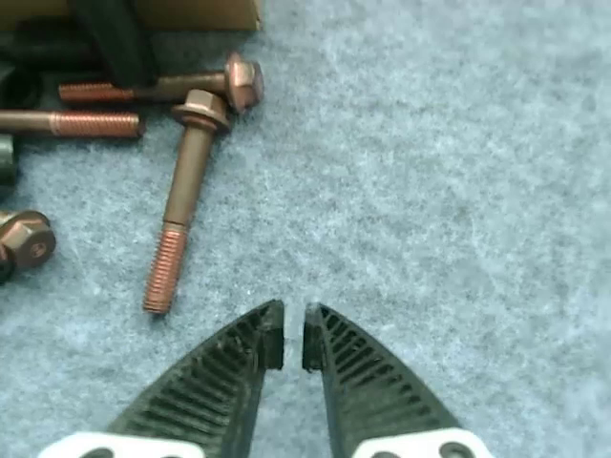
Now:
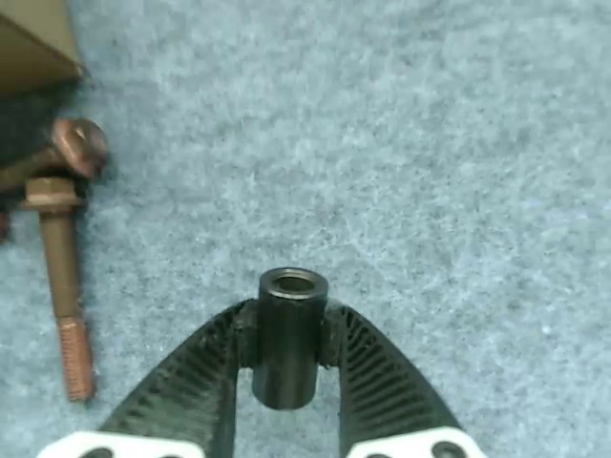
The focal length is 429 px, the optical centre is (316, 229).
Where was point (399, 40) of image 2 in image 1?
[554, 77]
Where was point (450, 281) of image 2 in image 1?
[561, 313]
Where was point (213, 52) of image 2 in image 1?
[381, 42]
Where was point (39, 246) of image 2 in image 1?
[163, 161]
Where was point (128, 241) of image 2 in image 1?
[252, 180]
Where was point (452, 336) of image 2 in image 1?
[553, 370]
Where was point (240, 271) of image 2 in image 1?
[352, 239]
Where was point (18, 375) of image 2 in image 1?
[95, 274]
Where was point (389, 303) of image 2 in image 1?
[493, 317]
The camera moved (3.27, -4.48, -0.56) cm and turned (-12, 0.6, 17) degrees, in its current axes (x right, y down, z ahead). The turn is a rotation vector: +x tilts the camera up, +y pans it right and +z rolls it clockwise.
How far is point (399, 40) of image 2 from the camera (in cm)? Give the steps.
In image 1: (554, 77)
Lens distortion: small
Without the rotation = (554, 77) rotated by (12, -0.6, -17) degrees = (502, -105)
Parallax in y = -105 - 40 = -145 px
Pixels from centre = -105 - 229 = -334 px
Depth = (focal length · move down - pixels from centre · move ahead) / parallax = (429 · (-4.48) - (-334) · (-0.56)) / (-145) = (-1921.92 - 187.04) / (-145) = -2108.96 / (-145) = 14.5 cm
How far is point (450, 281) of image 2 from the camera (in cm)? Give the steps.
In image 1: (561, 313)
Lens distortion: small
Without the rotation = (561, 313) rotated by (12, -0.6, -17) degrees = (555, 149)
Parallax in y = 149 - 281 = -132 px
Pixels from centre = 149 - 229 = -80 px
Depth = (focal length · move down - pixels from centre · move ahead) / parallax = (429 · (-4.48) - (-80) · (-0.56)) / (-132) = (-1921.92 - 44.8) / (-132) = -1966.72 / (-132) = 14.9 cm
